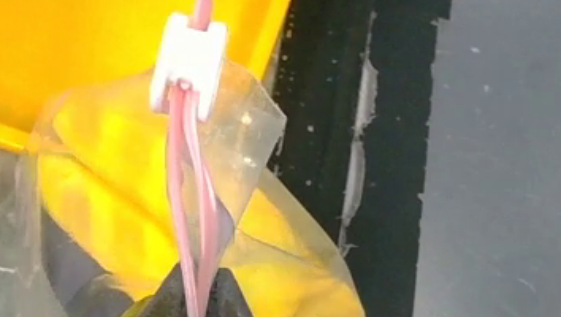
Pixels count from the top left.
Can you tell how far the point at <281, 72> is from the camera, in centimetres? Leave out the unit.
51.5

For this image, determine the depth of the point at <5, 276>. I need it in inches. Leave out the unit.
17.0

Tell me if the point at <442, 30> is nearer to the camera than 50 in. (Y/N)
Y.

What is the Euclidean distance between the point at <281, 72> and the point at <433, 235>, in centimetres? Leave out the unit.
16.2

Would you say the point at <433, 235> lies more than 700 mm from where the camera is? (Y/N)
N.

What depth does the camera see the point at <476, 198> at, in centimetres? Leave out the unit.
49.6

